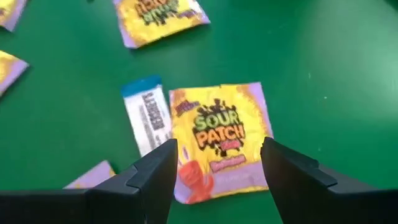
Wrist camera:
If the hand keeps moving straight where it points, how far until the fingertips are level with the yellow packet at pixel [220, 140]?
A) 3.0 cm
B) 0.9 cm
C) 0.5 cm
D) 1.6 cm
A

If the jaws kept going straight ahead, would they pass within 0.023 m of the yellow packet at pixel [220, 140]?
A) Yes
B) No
A

